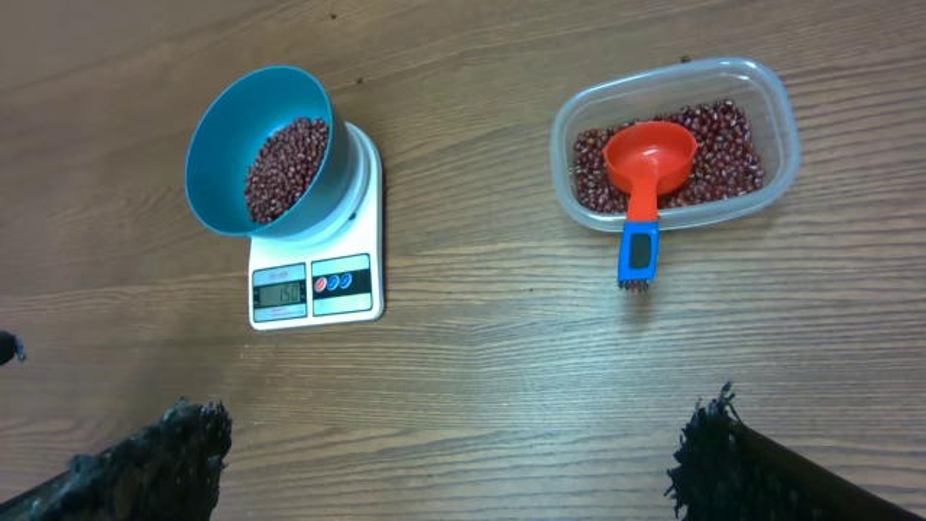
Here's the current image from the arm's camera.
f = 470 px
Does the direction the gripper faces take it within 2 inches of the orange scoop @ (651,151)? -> no
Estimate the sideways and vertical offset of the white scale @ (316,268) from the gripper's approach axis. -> left 14.4 centimeters / down 13.1 centimeters
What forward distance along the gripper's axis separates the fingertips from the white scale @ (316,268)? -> about 34.7 centimeters
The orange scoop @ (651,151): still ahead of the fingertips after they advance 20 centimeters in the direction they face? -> yes
